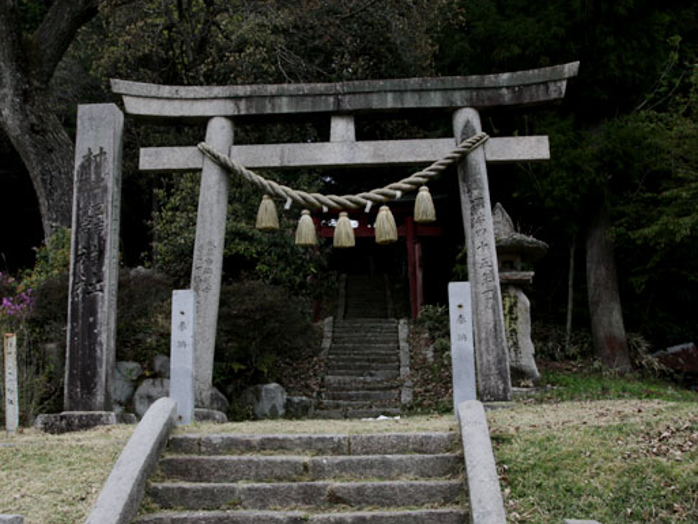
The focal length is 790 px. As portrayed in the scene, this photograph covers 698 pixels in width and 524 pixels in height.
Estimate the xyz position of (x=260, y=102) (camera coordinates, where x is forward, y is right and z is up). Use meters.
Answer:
(9.55, -1.06, 1.90)

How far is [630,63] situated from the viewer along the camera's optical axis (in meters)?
15.0

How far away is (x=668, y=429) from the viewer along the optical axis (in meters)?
6.37

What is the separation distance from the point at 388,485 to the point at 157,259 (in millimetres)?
10050

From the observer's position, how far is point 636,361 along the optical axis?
1554 cm

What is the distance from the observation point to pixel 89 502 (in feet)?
18.7

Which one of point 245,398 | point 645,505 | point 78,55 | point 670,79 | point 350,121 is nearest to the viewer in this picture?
point 645,505

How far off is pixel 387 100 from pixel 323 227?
8.83 meters

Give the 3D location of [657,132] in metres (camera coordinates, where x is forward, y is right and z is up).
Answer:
(14.62, 5.67, 2.37)

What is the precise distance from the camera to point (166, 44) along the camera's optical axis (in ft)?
53.0

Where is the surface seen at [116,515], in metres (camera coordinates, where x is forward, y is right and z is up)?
(5.35, -1.58, -1.72)

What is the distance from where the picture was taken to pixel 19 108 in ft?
45.5

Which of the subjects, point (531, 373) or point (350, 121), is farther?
point (531, 373)

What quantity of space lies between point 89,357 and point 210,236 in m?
1.91

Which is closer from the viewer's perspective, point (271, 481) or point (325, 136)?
point (271, 481)

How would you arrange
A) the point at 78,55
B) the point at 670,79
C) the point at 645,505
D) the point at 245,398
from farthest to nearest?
1. the point at 78,55
2. the point at 670,79
3. the point at 245,398
4. the point at 645,505

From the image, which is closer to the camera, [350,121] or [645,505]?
[645,505]

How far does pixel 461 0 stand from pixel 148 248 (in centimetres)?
1084

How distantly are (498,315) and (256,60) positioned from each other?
8028 millimetres

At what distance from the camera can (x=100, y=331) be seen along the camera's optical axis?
339 inches

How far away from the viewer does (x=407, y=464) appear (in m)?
6.27

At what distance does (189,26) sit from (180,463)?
11180 millimetres

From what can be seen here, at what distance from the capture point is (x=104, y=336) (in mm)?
8607
